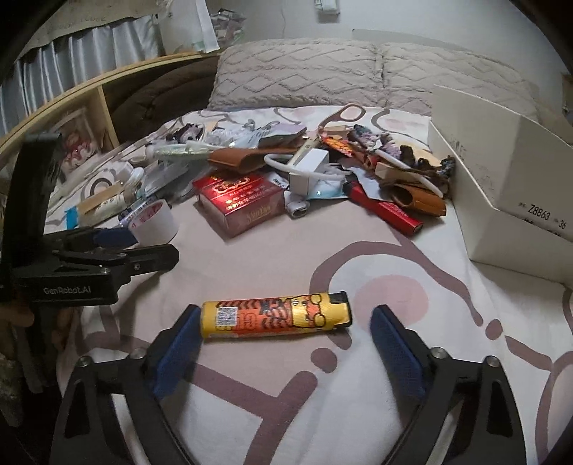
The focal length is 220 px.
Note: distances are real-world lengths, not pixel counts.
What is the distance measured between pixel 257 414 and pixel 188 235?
0.150m

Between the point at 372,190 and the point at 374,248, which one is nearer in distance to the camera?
the point at 374,248

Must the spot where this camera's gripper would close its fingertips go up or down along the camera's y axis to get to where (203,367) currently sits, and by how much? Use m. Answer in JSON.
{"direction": "down", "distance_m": 0.023}

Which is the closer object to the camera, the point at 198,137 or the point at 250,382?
the point at 250,382

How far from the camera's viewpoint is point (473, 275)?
0.112 m

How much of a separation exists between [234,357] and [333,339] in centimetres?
4.9

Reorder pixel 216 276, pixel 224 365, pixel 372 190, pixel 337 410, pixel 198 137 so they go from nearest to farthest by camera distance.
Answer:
pixel 337 410 < pixel 224 365 < pixel 216 276 < pixel 372 190 < pixel 198 137

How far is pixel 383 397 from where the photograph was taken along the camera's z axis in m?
0.072

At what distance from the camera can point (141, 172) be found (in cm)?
28.0

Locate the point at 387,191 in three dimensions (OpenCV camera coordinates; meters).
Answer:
(0.084, -0.047, 0.169)

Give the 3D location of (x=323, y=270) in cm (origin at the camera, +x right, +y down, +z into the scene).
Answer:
(2.1, 1.5, 13.5)

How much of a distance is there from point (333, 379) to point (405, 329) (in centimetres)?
3.8

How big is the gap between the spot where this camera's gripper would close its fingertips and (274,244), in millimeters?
49

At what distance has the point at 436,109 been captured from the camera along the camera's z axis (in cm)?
23.8

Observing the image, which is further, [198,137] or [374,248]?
[198,137]

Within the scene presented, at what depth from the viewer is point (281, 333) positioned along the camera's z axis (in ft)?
0.336

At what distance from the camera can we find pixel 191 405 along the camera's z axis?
76 millimetres

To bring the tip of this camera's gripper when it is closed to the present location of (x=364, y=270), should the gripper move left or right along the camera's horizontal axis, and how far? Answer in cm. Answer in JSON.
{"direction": "right", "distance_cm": 4.6}

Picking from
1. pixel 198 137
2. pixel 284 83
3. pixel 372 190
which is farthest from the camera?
pixel 284 83

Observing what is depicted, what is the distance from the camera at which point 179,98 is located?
0.588 m

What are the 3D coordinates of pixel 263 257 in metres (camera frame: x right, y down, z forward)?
(-0.017, 0.008, 0.150)

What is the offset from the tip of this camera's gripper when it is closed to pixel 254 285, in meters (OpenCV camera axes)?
(-0.022, -0.013, 0.003)

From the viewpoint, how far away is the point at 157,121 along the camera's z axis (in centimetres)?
56.1

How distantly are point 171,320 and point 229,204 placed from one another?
0.095m

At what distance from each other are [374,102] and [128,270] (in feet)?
2.442

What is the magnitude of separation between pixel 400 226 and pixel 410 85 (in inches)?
27.23

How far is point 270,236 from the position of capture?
16.7 cm
